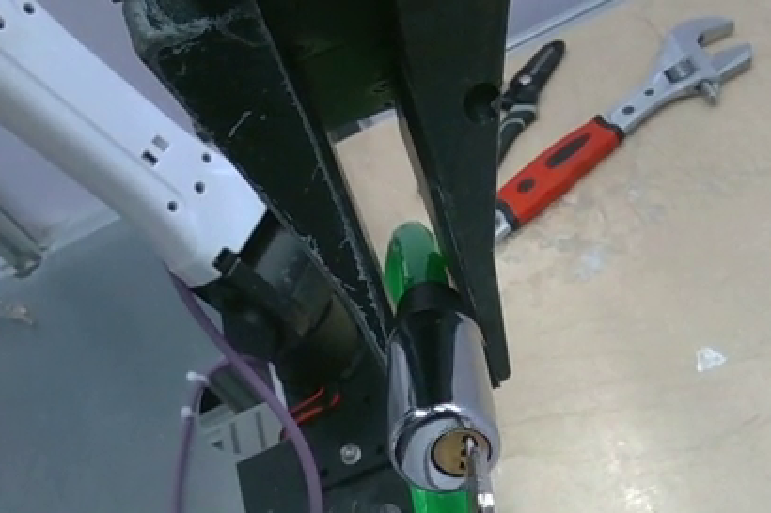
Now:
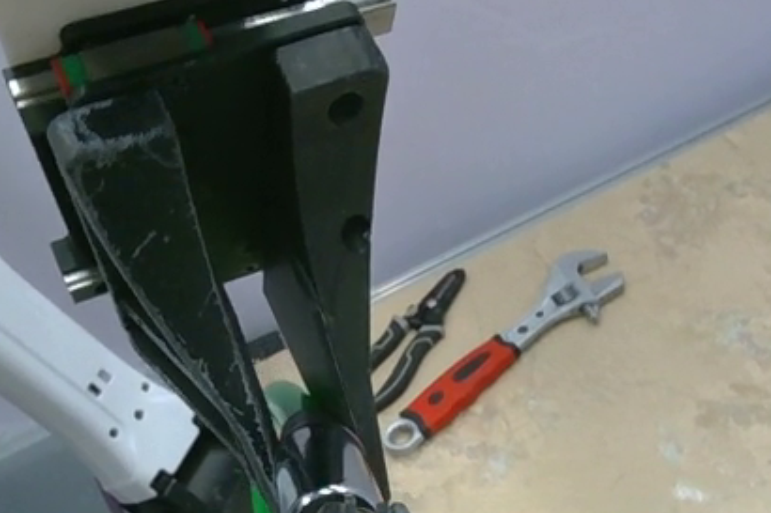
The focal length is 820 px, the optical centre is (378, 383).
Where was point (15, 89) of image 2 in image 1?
moved
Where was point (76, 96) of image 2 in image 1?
moved
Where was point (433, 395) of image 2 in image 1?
[523, 182]
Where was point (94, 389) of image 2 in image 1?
[150, 158]
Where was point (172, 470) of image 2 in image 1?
[236, 249]
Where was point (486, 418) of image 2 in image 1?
[580, 208]
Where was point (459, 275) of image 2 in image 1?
[558, 48]
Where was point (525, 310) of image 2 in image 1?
[633, 88]
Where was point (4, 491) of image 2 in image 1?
[72, 277]
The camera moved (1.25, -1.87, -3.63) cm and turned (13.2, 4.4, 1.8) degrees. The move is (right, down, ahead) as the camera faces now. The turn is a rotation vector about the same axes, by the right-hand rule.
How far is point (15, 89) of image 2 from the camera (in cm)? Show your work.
In image 1: it moved, so can't triangulate
Estimated depth: about 15.0 cm
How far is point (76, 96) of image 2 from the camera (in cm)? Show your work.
In image 1: it moved, so can't triangulate
Estimated depth: about 14.6 cm
